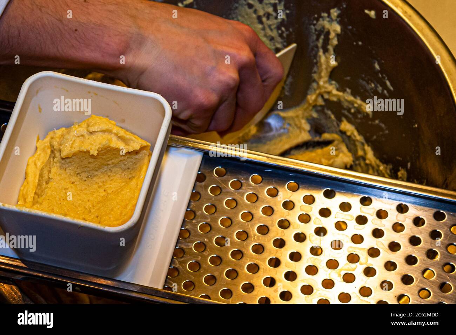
Of the pair the yellow dough in bowl at x=87, y=172 and pixel x=422, y=61, the one farther out is pixel x=422, y=61.
Taking depth into account, the yellow dough in bowl at x=87, y=172 and pixel x=302, y=54 are 23.9 cm apart.
In camera coordinates, pixel x=159, y=218 has a depth of 34.3 cm.
Pixel x=302, y=54 appears at a camera distance of 48.4 cm.
Pixel x=407, y=47 sits 41.4 cm from the camera.
